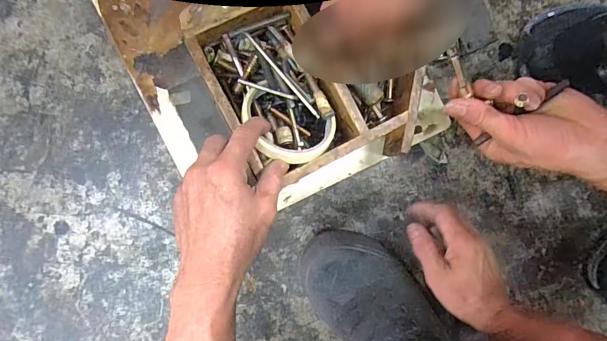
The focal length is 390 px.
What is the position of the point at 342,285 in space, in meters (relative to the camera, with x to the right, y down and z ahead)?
(0.039, 0.117, 0.400)

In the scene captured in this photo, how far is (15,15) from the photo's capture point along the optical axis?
1.352 feet

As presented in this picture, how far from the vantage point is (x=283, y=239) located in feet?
1.44

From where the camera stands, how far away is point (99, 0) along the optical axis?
40.9cm

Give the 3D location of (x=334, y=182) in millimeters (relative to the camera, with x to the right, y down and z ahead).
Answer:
(34, 13, 436)

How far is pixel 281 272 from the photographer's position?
0.44 m

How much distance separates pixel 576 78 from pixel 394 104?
212mm

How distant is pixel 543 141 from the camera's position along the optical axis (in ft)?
1.08

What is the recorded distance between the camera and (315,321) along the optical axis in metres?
0.44

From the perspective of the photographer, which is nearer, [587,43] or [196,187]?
[196,187]

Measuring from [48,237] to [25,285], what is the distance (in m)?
0.05

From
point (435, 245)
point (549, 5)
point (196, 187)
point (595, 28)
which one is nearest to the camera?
point (196, 187)

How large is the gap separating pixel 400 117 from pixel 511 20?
0.779 ft

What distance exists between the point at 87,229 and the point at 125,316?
0.332ft

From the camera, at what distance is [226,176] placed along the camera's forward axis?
0.28m

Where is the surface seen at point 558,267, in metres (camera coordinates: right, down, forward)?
(0.314, 0.119, 0.481)

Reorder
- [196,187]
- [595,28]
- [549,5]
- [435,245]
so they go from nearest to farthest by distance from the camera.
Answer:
[196,187] → [435,245] → [595,28] → [549,5]

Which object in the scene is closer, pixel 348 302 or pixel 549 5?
pixel 348 302

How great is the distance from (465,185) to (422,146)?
7.2 centimetres

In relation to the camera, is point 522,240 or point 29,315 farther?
point 522,240

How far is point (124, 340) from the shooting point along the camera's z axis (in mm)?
418

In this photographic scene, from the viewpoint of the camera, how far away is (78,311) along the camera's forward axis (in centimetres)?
41.4

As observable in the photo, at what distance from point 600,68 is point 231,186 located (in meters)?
0.43
